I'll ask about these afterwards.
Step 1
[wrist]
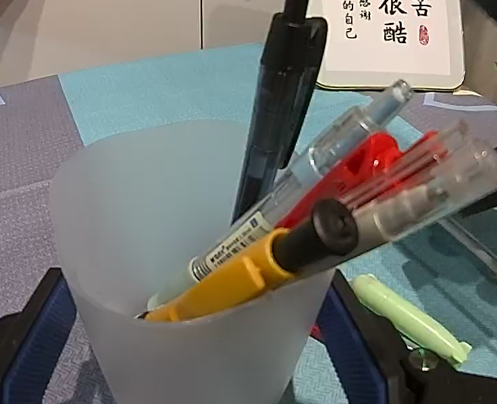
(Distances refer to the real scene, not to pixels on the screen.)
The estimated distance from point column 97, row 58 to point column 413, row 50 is 18 inches.
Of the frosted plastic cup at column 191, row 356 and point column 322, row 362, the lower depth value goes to the frosted plastic cup at column 191, row 356.
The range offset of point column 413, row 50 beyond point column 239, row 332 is 12 inches.
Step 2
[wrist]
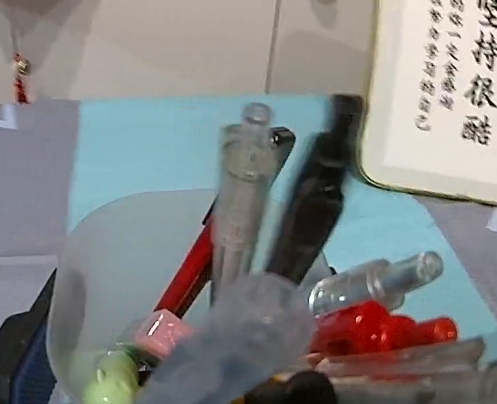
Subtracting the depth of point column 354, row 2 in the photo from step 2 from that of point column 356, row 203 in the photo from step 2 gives -10 inches.
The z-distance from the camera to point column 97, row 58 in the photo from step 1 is 23 inches.
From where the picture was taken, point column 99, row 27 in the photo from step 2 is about 20 inches away.
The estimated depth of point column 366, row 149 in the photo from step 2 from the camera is 12 inches.
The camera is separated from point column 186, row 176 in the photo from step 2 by 11 inches.
